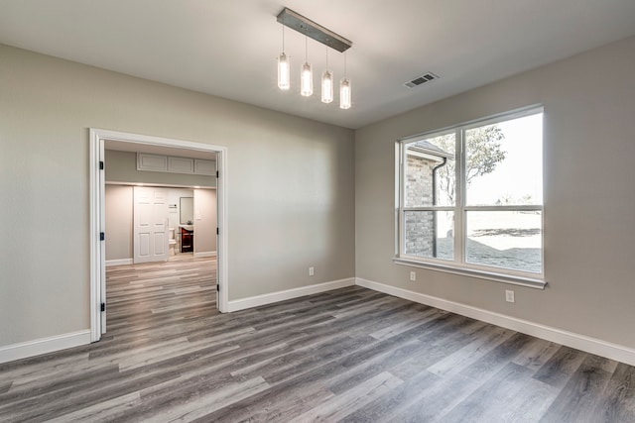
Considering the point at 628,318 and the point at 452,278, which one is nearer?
the point at 628,318

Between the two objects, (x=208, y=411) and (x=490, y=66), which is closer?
(x=208, y=411)

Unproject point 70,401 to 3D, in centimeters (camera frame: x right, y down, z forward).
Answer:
(-169, 131, 190)

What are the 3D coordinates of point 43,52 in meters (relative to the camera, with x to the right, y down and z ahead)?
(-2.53, -1.48, 2.56)

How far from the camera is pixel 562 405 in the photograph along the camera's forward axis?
1855 mm

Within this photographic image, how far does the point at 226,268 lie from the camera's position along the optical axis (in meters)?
3.62

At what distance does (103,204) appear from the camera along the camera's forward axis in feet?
9.64

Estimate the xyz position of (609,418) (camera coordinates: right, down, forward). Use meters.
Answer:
(1.83, 1.30, 1.74)

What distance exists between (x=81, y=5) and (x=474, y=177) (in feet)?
13.4

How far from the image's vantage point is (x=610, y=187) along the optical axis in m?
2.45

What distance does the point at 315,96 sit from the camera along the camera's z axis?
362 cm

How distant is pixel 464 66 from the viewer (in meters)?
2.85

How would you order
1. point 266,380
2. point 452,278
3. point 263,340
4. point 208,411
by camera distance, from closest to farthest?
point 208,411 → point 266,380 → point 263,340 → point 452,278

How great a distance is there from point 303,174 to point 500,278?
2931 mm

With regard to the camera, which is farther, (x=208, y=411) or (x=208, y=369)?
(x=208, y=369)

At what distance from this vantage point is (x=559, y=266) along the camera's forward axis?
2.73 meters

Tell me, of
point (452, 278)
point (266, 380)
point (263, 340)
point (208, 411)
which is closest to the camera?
point (208, 411)

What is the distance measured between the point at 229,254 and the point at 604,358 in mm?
3940

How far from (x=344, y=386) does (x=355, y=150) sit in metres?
3.85

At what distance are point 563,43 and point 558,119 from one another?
0.68 meters

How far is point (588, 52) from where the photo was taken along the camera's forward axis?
2.56m

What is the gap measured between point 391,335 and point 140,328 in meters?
2.78

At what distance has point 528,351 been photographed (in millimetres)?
2570
